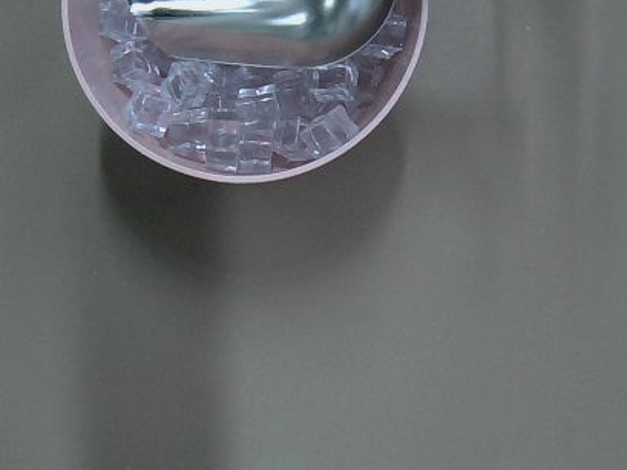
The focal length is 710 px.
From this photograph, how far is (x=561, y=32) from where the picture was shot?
48.8cm

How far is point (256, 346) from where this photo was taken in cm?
46.2

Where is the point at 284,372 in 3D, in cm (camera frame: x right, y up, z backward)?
(-1.9, -9.1, -46.0)

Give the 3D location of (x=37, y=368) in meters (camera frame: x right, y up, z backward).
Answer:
(-0.183, -0.088, -0.459)

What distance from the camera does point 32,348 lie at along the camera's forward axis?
461 millimetres

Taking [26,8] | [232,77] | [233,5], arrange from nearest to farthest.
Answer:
1. [233,5]
2. [232,77]
3. [26,8]

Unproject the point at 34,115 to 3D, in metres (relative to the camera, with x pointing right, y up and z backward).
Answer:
(-0.189, 0.081, -0.480)

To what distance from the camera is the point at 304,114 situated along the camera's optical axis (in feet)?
1.37

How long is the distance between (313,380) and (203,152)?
163mm

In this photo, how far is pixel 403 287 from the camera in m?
0.47

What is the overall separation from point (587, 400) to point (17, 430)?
37.4 centimetres

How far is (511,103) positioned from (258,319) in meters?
0.22

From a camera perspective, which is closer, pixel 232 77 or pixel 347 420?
pixel 232 77

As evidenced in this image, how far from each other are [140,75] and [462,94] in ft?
0.69

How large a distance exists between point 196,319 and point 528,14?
0.30 meters

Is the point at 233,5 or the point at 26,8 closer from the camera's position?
the point at 233,5

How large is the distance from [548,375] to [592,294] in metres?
0.06

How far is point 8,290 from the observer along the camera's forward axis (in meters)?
0.47

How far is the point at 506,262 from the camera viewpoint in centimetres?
47.0

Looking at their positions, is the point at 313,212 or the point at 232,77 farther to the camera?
the point at 313,212

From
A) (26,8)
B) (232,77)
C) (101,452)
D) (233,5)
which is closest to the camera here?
(233,5)

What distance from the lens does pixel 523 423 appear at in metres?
0.46

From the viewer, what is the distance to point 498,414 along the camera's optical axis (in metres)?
0.46
